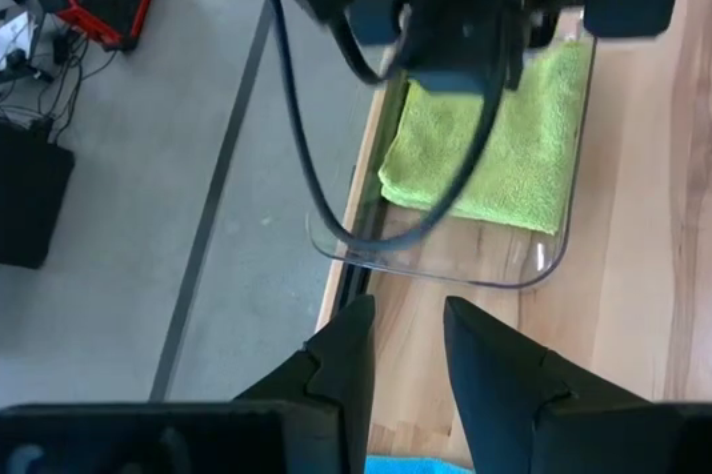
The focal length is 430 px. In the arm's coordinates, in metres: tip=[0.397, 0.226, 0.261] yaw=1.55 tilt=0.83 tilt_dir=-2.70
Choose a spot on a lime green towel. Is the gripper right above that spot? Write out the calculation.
Lime green towel: at (516, 193)
Where the gripper would land: (533, 375)
Gap right in the picture ≈ 0.009 m (as if seen from straight overhead; perspective puts the point's pixel left of the landing spot)
Gap up in the picture ≈ 0.130 m
Picture right, in the arm's axes = (cos(yaw), sin(yaw)) = (cos(1.55), sin(1.55)) = (0.021, 1.000)
Picture up, in the arm's axes = (-sin(yaw), cos(yaw)) = (-1.000, 0.021)
Move = gap right · picture right + gap up · picture up = 0.009 · (0.021, 1.000) + 0.130 · (-1.000, 0.021) = (-0.130, 0.012) m
New position = tip + move = (0.397, 0.226) + (-0.130, 0.012) = (0.267, 0.238) m
Length of the move = √((-0.130)² + 0.012²) = 0.131 m
Lined up (within 0.02 m)? 0.131 ≥ 0.02, so no
